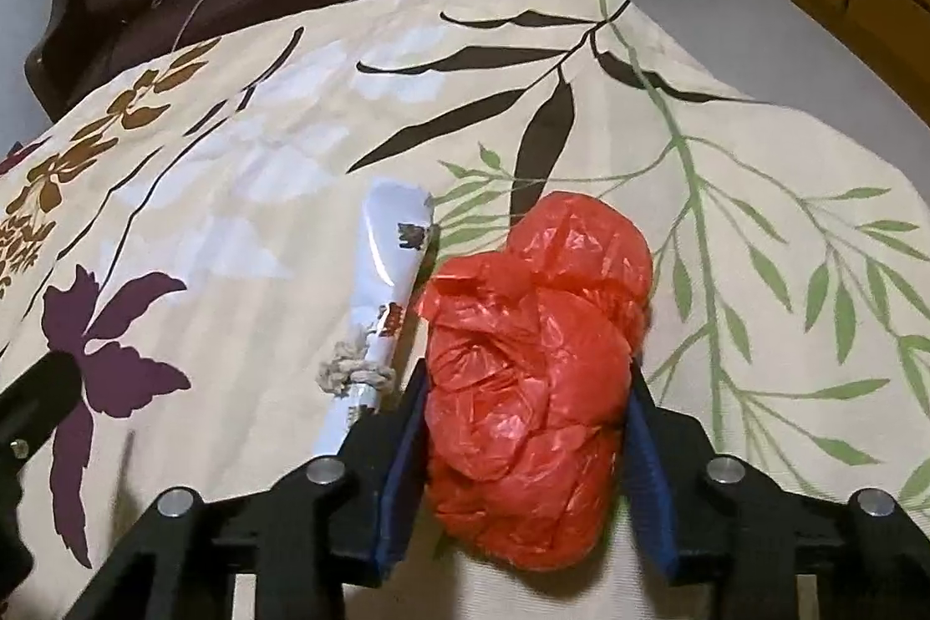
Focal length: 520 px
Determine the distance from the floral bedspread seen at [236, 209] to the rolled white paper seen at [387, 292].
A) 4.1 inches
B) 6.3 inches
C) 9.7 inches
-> A
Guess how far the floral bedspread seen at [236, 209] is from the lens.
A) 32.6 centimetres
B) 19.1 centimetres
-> B
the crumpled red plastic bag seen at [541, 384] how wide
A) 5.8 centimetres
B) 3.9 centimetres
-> B
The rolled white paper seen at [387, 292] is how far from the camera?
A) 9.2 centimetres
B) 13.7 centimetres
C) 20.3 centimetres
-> B
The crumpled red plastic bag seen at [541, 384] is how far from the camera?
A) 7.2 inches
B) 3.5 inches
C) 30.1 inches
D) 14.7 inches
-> B
